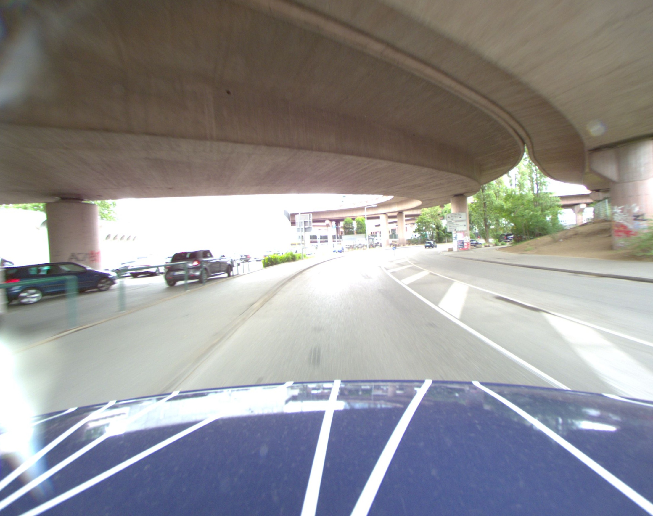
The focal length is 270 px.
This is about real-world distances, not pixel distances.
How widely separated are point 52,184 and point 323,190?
13.7m

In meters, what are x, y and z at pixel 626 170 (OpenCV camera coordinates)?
(16.87, -4.91, 14.14)

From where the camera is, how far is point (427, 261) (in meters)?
21.2

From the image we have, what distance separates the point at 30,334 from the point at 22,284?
6.17 meters

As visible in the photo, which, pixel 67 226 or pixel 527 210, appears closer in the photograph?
pixel 67 226

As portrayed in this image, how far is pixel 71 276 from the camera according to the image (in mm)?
11707

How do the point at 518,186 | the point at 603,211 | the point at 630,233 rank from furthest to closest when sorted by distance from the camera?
the point at 518,186
the point at 603,211
the point at 630,233

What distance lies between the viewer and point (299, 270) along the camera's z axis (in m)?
16.2

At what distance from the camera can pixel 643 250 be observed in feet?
41.8

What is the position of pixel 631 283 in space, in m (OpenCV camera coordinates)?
(10.04, 0.84, 8.44)

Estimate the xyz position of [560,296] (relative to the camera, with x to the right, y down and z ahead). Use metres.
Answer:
(6.54, 1.07, 7.29)

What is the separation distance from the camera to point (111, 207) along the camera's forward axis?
50.7 metres

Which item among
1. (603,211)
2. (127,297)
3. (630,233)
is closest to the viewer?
(127,297)

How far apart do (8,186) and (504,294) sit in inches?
749

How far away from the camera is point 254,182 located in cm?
1494

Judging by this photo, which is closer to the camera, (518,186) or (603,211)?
(603,211)

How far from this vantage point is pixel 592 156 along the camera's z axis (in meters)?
15.2

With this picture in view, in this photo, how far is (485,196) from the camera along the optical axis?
162ft

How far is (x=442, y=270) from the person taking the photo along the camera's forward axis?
14928 millimetres

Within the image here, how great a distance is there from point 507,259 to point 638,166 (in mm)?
8101

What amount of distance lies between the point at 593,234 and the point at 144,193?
3096 cm

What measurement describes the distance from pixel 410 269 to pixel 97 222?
1717 cm

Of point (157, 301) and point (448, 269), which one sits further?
point (448, 269)
